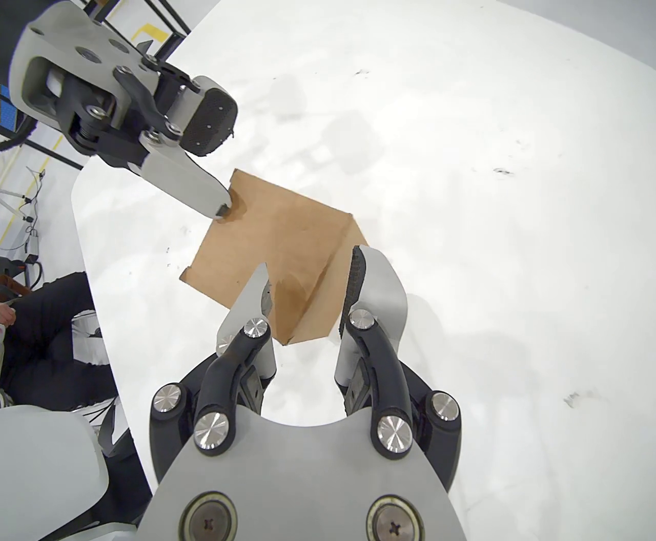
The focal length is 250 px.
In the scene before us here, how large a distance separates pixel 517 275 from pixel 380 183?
12.7cm

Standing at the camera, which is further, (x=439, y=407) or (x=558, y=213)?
(x=558, y=213)

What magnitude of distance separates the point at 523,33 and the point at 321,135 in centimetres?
20.6

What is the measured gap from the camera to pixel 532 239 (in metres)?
0.160

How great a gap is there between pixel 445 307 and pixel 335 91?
0.810 ft

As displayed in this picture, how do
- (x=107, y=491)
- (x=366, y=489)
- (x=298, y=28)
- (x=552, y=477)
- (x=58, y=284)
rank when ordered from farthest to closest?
(x=58, y=284) → (x=107, y=491) → (x=298, y=28) → (x=552, y=477) → (x=366, y=489)

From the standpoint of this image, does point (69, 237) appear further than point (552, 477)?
Yes

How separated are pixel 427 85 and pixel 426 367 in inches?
9.72

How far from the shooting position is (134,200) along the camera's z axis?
375mm

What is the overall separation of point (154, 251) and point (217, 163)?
0.142m

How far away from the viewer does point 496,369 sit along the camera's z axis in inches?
6.03

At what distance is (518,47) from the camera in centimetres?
18.9

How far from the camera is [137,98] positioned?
116mm

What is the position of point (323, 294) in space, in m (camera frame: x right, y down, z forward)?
(0.006, 0.019, 0.145)

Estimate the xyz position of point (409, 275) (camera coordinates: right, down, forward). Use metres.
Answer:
(0.076, 0.010, 0.190)

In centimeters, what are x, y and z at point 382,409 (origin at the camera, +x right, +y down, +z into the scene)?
(1.8, 3.8, 6.2)

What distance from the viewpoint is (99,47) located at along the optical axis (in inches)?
4.69

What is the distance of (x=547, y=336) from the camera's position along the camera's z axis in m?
0.145

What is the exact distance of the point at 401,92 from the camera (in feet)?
0.746

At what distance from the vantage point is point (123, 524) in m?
0.409

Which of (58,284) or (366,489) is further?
(58,284)

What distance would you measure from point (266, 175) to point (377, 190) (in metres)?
0.128

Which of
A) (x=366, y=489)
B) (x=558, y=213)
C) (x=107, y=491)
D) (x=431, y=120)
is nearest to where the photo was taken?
(x=366, y=489)
